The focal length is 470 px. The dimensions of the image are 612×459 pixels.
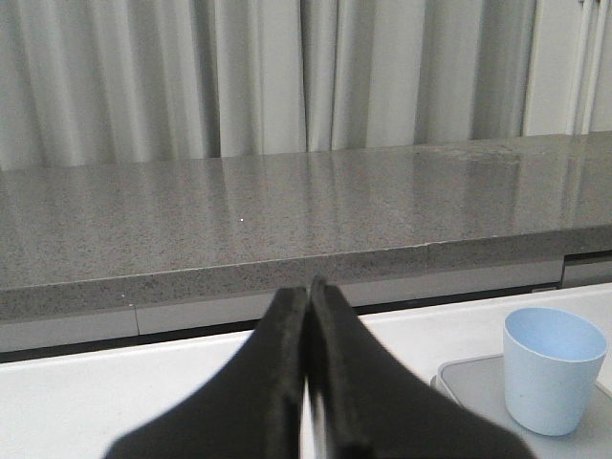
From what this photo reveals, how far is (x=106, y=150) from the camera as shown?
1.130 metres

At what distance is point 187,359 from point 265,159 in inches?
25.12

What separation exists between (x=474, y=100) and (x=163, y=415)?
129.9 centimetres

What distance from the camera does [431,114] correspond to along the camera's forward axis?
126.6 cm

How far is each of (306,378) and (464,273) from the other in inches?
23.00

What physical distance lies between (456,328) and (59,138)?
3.127 ft

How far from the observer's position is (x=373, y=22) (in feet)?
3.800

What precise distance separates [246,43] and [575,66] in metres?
0.847

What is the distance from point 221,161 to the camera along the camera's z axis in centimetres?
110.4

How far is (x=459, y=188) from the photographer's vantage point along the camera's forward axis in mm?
829

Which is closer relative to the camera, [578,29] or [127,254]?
[127,254]

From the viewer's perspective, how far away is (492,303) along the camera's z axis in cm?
64.6

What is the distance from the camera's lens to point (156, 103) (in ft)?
3.648

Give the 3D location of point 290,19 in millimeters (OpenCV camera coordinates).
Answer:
(-38, -429, 1071)

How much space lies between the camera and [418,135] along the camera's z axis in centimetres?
125.4

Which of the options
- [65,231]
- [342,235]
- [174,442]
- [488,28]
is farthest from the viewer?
[488,28]

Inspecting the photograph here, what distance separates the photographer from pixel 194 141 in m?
1.132

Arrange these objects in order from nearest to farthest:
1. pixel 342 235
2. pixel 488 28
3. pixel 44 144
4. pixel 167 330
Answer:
pixel 167 330 → pixel 342 235 → pixel 44 144 → pixel 488 28

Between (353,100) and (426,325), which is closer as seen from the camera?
(426,325)

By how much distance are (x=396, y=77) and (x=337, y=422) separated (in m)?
1.207

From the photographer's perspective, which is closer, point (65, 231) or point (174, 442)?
point (174, 442)

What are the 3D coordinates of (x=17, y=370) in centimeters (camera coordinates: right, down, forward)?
(-32.8, 18.4, 53.6)

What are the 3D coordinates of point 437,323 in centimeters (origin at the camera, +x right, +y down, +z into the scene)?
(16.8, 14.8, 60.4)
